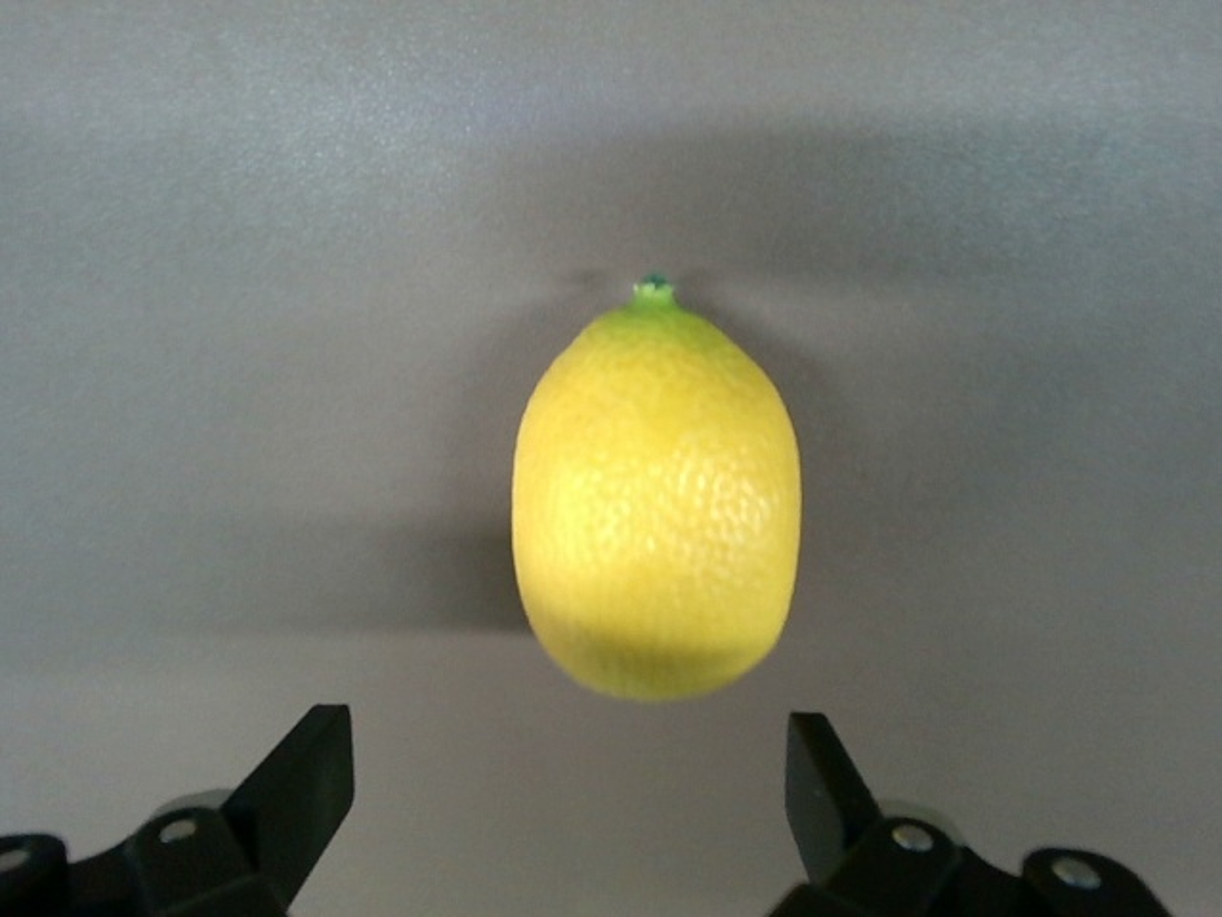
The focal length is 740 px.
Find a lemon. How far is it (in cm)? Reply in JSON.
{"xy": [655, 457], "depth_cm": 13.7}
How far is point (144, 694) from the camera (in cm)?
21.9
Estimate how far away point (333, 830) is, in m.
0.144
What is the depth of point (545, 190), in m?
0.170
